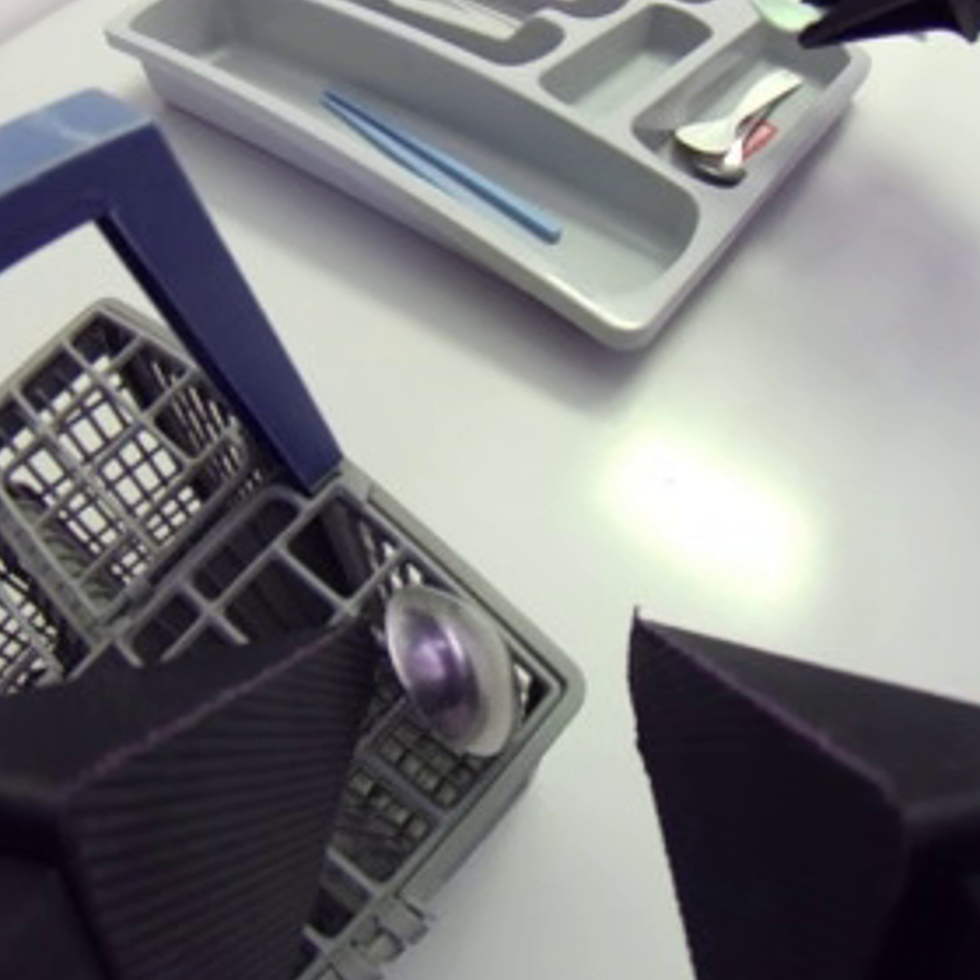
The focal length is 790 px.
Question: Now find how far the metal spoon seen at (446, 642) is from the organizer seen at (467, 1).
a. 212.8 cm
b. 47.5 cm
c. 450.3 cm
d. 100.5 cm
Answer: b.

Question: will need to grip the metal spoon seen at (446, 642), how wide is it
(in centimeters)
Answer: 1.4 cm.

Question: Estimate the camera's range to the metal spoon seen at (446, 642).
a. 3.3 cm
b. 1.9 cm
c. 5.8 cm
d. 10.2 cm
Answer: d.

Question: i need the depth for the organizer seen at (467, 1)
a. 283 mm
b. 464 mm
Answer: b.

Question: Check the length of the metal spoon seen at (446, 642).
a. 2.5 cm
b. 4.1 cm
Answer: a.

